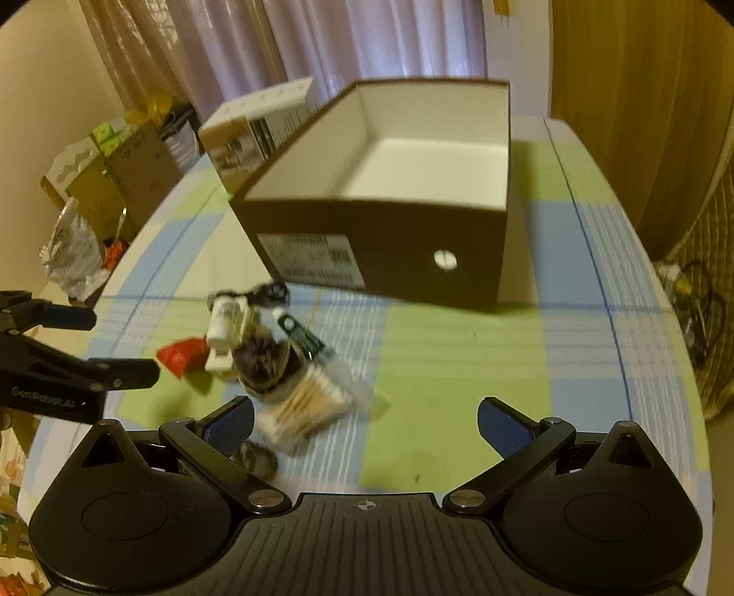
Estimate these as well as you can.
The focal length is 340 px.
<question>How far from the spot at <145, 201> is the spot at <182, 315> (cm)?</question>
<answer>Estimated: 102.1 centimetres.</answer>
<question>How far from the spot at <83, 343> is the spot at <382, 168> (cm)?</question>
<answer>Estimated: 54.2 centimetres.</answer>
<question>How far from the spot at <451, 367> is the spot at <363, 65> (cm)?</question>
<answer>Estimated: 144.0 centimetres.</answer>
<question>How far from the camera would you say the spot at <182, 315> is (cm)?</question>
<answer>Looks like 38.8 centimetres.</answer>
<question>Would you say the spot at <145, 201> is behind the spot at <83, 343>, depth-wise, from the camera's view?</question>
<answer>yes</answer>
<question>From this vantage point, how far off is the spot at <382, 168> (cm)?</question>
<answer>It's about 48.3 centimetres away.</answer>
